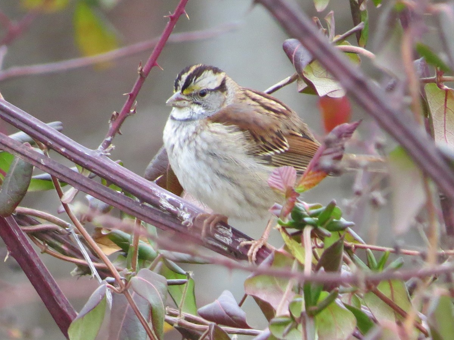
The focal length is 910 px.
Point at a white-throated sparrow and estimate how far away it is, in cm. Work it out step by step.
Pixel: (231, 142)
Opposite edges: (177, 76), (280, 200)
Span in pixels = √((280 − 177)² + (200 − 76)²) = 161 px
True span ≈ 8.2 cm
Depth = focal length × true span / span in pixels = 910 × 8.2 / 161 = 46.3 cm
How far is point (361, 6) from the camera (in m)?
0.34
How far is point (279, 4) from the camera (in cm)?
20.9
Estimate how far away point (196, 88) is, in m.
0.49
